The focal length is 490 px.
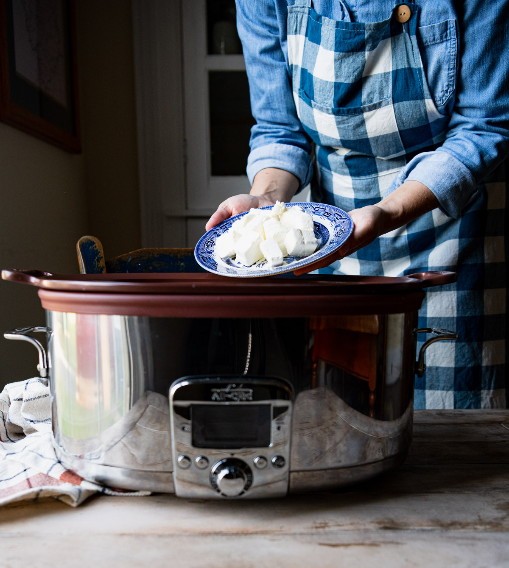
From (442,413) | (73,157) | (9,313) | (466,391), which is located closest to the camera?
(442,413)

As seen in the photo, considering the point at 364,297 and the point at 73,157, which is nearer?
the point at 364,297

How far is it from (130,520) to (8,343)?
38.8 inches

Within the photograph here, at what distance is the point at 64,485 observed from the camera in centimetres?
48

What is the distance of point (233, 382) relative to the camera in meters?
0.43

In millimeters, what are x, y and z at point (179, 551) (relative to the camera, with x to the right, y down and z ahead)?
(-62, 221, 402)

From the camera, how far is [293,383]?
44cm

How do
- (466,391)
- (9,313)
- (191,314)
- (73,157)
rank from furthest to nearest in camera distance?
(73,157) > (9,313) > (466,391) > (191,314)

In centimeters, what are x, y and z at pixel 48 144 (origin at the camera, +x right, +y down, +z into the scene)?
(-65, -44, 154)

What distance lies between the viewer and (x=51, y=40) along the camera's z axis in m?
1.56

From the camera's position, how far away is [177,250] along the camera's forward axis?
1.02m

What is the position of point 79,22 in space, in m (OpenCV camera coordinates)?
(-0.65, -0.98, 1.82)

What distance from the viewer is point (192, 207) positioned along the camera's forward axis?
199cm

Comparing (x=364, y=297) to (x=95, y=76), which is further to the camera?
(x=95, y=76)

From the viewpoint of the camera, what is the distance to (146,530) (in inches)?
17.0

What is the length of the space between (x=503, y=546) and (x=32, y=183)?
4.68ft

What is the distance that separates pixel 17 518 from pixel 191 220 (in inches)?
64.0

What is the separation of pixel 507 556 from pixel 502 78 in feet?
2.46

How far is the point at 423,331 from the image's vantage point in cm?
52

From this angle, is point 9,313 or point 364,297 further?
point 9,313

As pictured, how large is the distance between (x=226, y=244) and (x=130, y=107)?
1.47 meters

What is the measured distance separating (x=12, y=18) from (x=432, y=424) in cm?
141

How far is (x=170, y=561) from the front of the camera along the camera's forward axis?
0.39 meters
